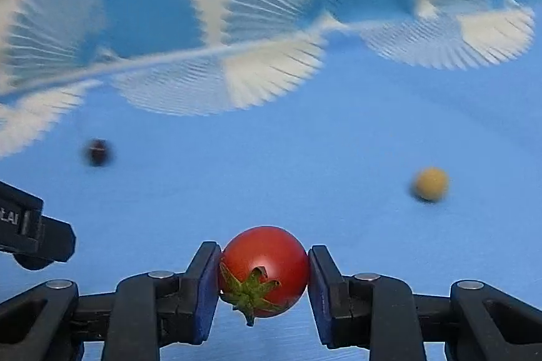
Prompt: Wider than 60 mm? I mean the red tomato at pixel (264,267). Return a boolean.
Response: false

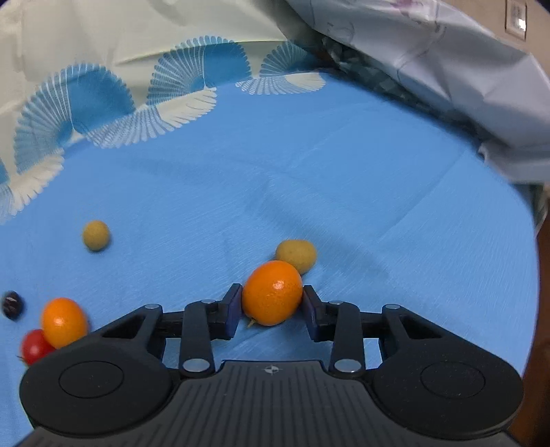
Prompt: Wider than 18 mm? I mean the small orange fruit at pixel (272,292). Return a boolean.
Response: true

